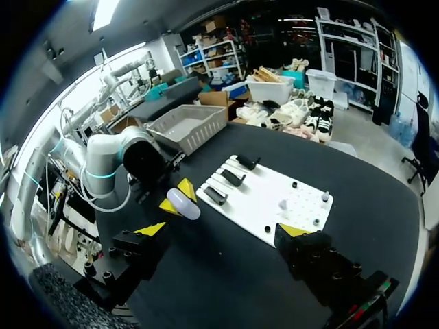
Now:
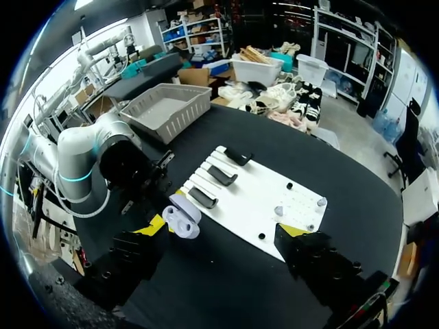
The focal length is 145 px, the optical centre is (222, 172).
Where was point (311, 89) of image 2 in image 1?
[322, 103]
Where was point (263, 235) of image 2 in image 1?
[268, 227]
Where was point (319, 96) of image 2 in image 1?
[330, 108]
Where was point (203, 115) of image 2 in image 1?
[220, 131]
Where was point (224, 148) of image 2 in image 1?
[236, 156]
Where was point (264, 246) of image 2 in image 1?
[269, 238]
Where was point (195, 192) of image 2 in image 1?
[209, 191]
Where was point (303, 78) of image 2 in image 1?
[314, 93]
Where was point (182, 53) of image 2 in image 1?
[201, 77]
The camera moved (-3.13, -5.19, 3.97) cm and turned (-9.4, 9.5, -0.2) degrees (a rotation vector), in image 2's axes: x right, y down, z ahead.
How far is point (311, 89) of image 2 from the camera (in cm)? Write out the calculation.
In image 1: (322, 103)
Lens distortion: too large to triangulate
Depth by eye ≈ 84.8 cm
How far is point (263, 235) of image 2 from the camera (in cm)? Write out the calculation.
In image 1: (268, 227)
Lens distortion: too large to triangulate
Depth by eye ≈ 23.7 cm
